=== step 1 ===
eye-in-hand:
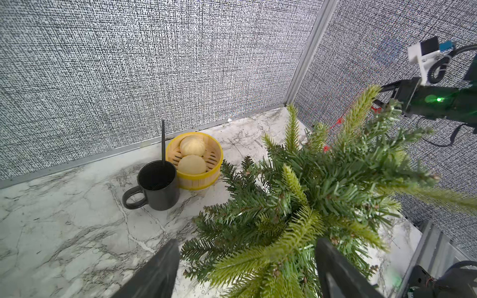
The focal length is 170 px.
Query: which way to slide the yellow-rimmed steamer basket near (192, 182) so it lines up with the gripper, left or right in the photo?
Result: Right.
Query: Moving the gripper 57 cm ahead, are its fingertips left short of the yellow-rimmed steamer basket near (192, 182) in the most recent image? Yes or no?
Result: No.
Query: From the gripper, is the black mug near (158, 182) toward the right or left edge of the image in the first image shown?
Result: Left.
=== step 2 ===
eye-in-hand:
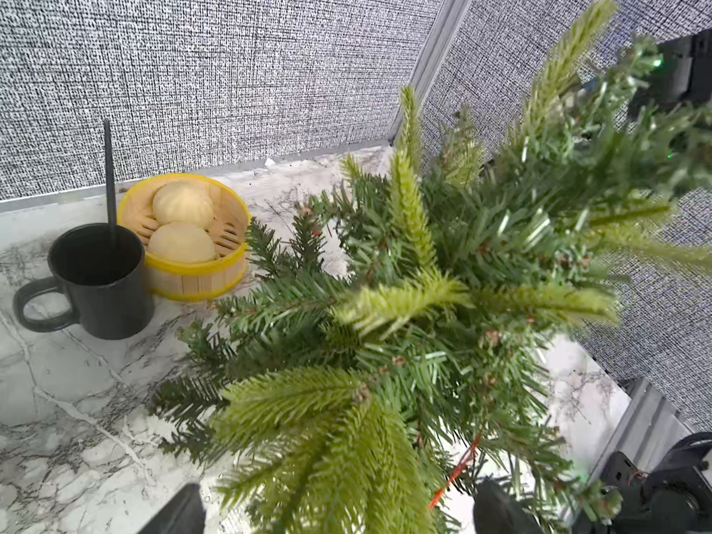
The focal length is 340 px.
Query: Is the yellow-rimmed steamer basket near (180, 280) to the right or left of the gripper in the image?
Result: Left.
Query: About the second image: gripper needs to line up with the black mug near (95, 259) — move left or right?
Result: Left.
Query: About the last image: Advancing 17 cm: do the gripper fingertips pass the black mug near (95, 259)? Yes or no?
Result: No.
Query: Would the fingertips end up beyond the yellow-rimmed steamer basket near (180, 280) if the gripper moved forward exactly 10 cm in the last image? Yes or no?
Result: No.
